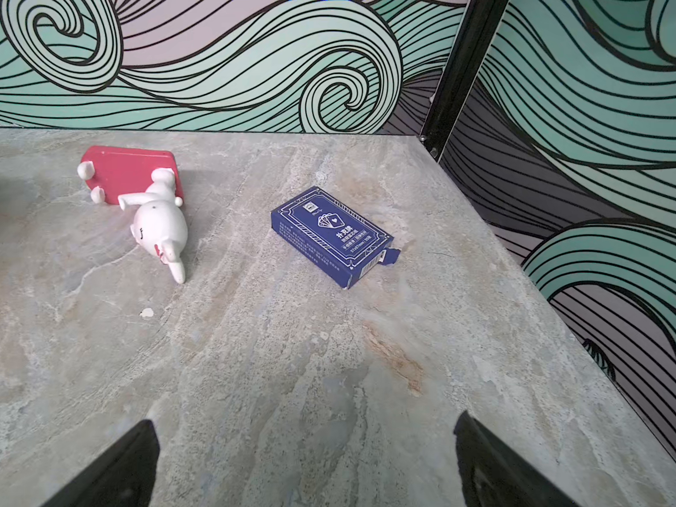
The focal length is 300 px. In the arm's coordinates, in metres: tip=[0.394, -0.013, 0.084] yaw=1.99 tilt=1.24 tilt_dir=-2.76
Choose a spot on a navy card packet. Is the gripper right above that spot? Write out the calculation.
Navy card packet: at (332, 233)
Going straight down, the gripper lands at: (281, 491)
Error right in the image ≈ 0.033 m
Error up in the image ≈ 0.168 m
Image right, in the arm's axes = (cos(yaw), sin(yaw)) = (cos(1.99), sin(1.99)) = (-0.407, 0.913)
Image up, in the arm's axes = (-sin(yaw), cos(yaw)) = (-0.913, -0.407)
Move = error right * image right + error up * image up = 0.033 * (-0.407, 0.913) + 0.168 * (-0.913, -0.407) = (-0.167, -0.038) m
New position = tip + move = (0.394, -0.013) + (-0.167, -0.038) = (0.227, -0.051) m
Length of the move = sqrt((-0.167)^2 + (-0.038)^2) = 0.171 m
Lined up (within 0.02 m)? 0.171 >= 0.02, so no
